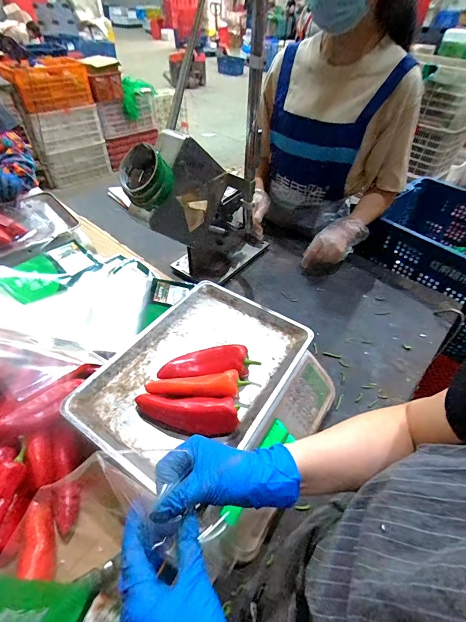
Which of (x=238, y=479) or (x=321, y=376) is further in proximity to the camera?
(x=321, y=376)

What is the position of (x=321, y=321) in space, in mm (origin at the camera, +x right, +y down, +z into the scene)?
(208, 25, 734)

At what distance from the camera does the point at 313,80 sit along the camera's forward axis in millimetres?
807

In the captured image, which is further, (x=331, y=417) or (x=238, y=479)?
(x=331, y=417)

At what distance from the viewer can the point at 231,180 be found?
675mm

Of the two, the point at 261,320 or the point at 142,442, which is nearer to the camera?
the point at 142,442

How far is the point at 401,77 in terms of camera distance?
73.3 cm

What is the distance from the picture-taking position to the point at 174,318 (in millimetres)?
564

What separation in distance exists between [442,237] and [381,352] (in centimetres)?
78.6

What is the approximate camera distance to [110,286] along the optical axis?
716 millimetres

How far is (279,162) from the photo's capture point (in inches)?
36.72

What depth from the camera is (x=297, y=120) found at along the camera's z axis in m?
0.846

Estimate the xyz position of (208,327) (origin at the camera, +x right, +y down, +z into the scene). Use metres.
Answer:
(-0.044, 0.030, 0.568)

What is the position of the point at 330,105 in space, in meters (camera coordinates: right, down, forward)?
(0.263, -0.553, 0.841)

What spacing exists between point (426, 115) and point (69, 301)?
255.4 centimetres

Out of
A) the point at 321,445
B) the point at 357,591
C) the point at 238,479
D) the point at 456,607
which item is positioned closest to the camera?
the point at 456,607

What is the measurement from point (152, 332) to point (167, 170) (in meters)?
0.284

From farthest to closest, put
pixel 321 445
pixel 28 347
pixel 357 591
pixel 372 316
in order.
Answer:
1. pixel 372 316
2. pixel 28 347
3. pixel 321 445
4. pixel 357 591

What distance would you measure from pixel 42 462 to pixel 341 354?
0.569 m

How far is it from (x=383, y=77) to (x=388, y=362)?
0.680m

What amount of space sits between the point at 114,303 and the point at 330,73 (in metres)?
0.763

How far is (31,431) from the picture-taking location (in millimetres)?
446

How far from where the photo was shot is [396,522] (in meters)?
0.241
